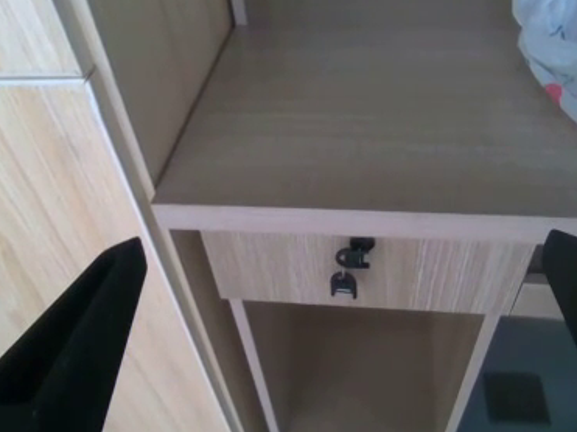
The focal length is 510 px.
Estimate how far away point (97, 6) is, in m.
0.309
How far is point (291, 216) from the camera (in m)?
0.389
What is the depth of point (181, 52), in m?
0.438
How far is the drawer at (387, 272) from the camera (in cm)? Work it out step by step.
Actual size ~ 27.1 cm
Edges: (212, 265), (521, 279)
Size in pixels = sqrt((521 - 212)**2 + (279 - 265)**2) = 309 px
Depth = focal length * actual size / size in pixels = 510 * 27.1 / 309 = 44.7 cm
